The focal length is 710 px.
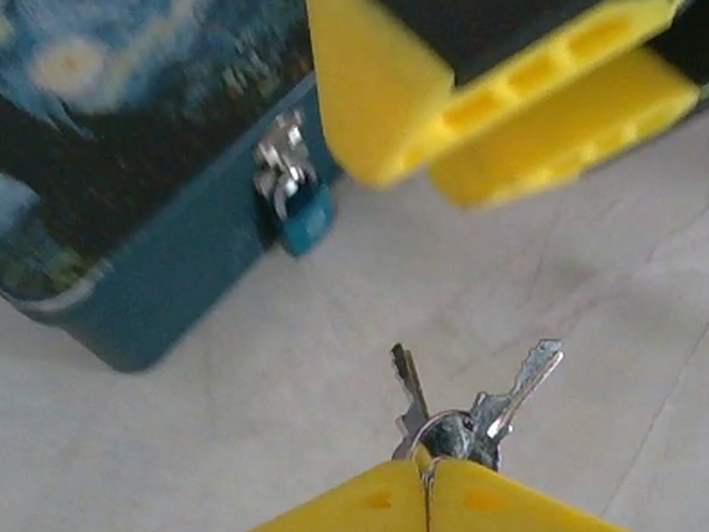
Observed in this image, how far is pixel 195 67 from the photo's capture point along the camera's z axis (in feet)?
0.734

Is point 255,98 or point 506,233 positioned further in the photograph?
point 506,233

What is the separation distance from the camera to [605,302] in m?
0.263

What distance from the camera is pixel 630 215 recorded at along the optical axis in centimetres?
27.7

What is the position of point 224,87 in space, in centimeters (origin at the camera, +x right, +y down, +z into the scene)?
(-3.9, -5.5, 22.0)

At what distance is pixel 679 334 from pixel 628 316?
20 mm

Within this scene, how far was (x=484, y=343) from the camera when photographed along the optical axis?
259 millimetres

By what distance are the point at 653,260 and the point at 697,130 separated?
0.225 feet

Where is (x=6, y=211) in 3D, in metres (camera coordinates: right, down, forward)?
(-0.096, -0.015, 0.206)

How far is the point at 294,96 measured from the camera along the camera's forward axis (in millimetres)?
220

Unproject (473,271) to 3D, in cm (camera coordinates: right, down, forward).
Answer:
(4.6, 0.2, 27.1)

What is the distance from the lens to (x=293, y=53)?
8.82 inches

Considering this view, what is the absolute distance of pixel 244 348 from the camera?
26.4 cm

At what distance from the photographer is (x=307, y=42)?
0.226 m

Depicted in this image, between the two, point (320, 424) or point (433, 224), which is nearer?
point (320, 424)

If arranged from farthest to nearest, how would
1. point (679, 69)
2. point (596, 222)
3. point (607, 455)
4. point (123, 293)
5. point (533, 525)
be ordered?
point (596, 222) > point (607, 455) > point (123, 293) > point (679, 69) > point (533, 525)

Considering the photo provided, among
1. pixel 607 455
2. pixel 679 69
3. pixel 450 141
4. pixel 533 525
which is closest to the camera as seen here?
pixel 533 525

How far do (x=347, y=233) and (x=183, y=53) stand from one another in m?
0.092

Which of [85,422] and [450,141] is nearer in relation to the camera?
[450,141]

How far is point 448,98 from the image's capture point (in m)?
0.103

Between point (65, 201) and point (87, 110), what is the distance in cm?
3.1

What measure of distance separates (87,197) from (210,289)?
2.46 inches

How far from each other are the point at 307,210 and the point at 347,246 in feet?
0.092
